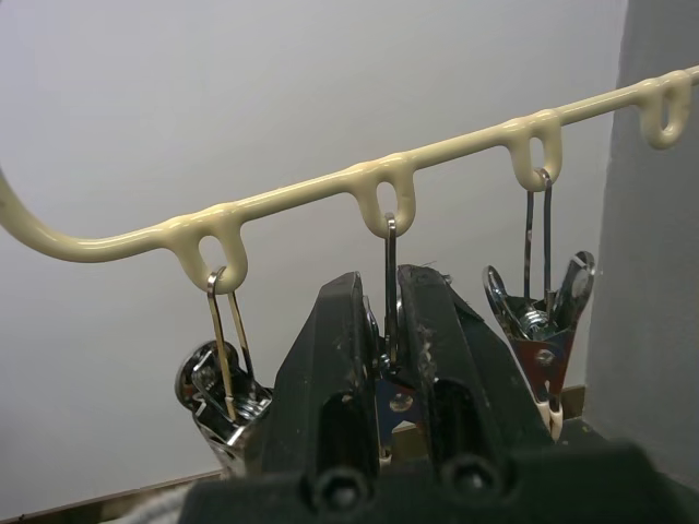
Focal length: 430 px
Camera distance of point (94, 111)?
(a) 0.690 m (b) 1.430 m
a
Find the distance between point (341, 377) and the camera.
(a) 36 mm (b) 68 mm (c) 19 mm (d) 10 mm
b
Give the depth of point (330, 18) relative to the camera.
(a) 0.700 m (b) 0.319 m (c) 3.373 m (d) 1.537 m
a
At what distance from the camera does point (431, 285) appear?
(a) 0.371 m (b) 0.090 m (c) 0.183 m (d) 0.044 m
b
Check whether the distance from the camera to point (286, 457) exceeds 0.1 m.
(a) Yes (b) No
b
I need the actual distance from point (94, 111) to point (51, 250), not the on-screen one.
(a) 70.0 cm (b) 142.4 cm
a
